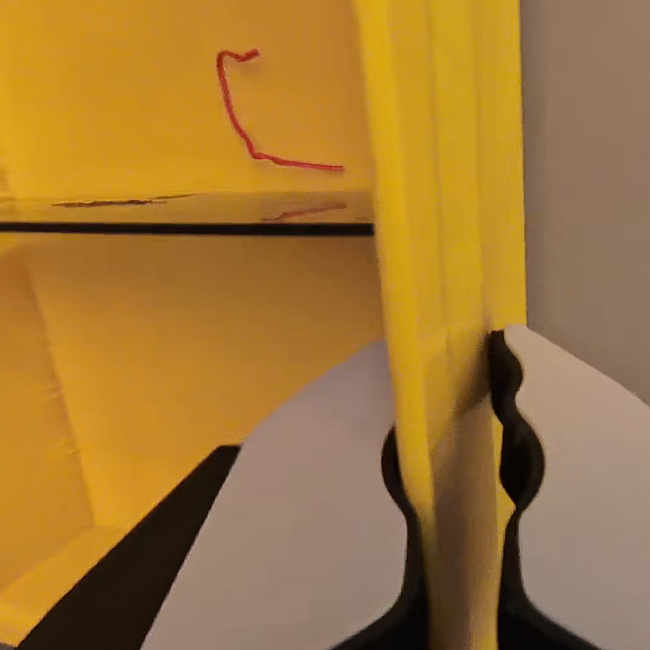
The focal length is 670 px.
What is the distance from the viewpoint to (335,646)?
67mm

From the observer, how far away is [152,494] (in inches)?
10.07

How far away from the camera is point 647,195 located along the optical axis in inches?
6.12

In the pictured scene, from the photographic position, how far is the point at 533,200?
0.171 meters

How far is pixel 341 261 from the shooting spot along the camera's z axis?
0.190 metres

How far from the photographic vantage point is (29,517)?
26.2cm
